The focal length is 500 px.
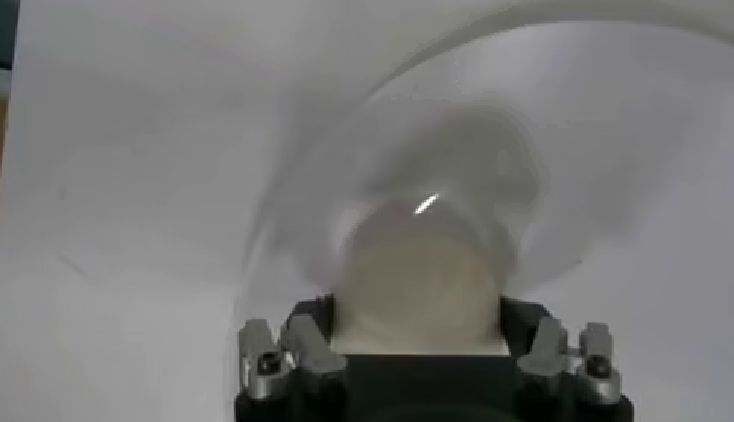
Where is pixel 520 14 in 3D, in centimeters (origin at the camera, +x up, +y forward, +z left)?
(9.5, 23.2, -7.4)

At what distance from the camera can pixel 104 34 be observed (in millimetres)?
252

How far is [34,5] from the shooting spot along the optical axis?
0.835 feet

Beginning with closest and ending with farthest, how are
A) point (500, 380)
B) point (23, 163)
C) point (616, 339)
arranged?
1. point (500, 380)
2. point (616, 339)
3. point (23, 163)

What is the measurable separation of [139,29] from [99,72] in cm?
2.9

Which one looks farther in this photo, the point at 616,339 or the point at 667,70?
the point at 616,339

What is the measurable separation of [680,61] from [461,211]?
115mm

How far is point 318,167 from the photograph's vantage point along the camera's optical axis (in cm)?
22.1

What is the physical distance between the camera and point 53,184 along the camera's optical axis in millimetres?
258

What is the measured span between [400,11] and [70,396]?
0.836ft

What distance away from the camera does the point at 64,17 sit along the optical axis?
25.3 cm

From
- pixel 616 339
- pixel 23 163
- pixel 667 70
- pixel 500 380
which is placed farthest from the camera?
pixel 23 163

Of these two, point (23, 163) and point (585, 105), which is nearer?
point (585, 105)

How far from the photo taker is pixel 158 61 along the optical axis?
0.25 m

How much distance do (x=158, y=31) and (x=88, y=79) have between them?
0.04 meters

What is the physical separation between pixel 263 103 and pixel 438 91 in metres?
0.09

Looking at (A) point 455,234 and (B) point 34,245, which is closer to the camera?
(A) point 455,234

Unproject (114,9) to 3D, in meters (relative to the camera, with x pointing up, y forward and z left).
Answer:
(0.101, 0.251, 0.126)

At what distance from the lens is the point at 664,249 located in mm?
225

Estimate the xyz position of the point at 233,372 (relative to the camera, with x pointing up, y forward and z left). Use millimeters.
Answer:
(-80, 254, 66)

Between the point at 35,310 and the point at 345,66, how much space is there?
0.20 metres

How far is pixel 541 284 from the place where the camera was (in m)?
0.23

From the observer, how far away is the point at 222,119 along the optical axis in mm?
248
